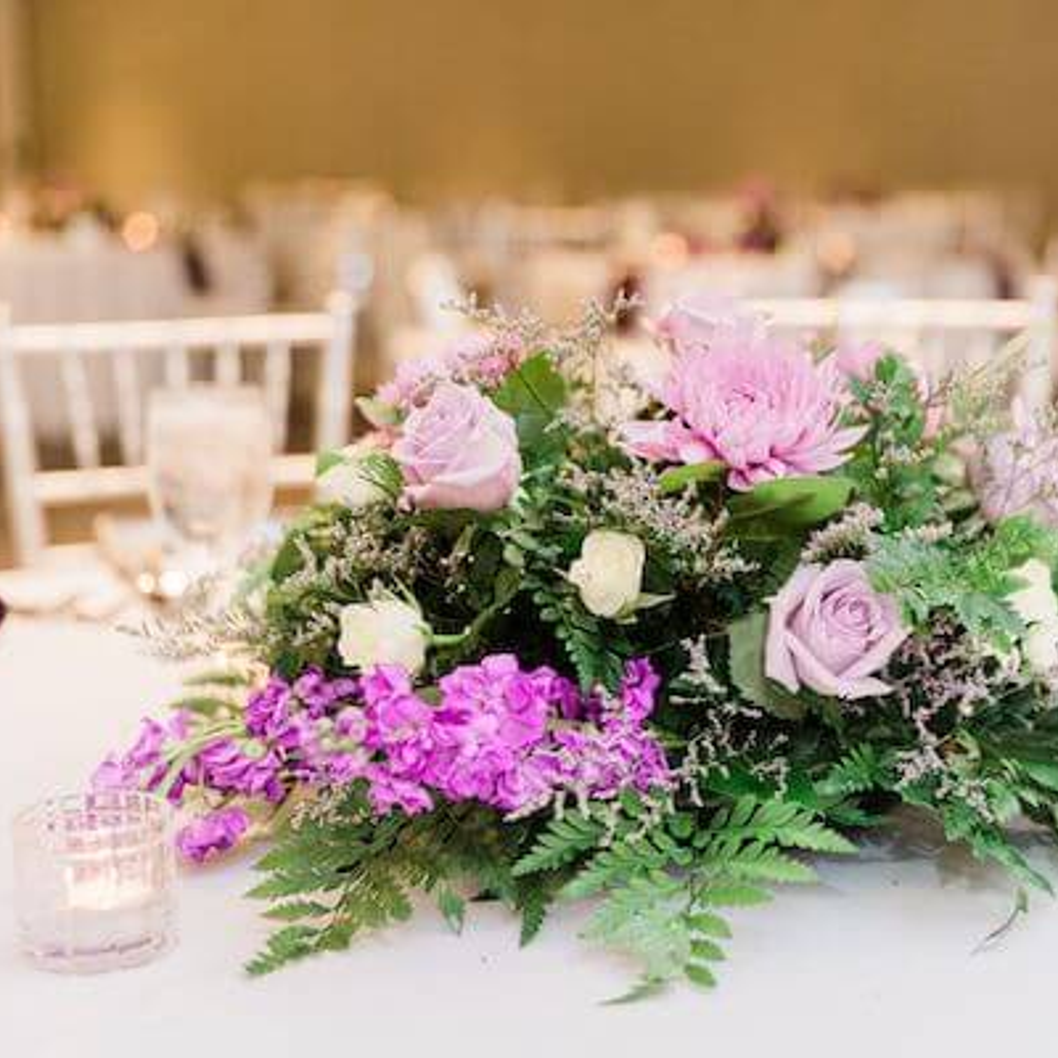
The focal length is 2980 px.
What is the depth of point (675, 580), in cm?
131.5
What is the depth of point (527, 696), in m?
1.261
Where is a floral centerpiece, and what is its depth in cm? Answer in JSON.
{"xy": [683, 641], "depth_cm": 128.6}
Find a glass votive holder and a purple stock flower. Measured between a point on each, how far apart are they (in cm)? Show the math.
Glass votive holder: at (93, 882), depth ≈ 123.7 cm
Purple stock flower: at (408, 744), depth ≈ 124.7 cm
Offset in the image plane ≈ 14.2 cm
Depth offset = 124.7 - 123.7 = 1.0 cm
Total distance = √(offset in the image plane² + depth offset²) = √(14.2² + 1.0²) = 14.2 cm
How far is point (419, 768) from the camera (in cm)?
125.1
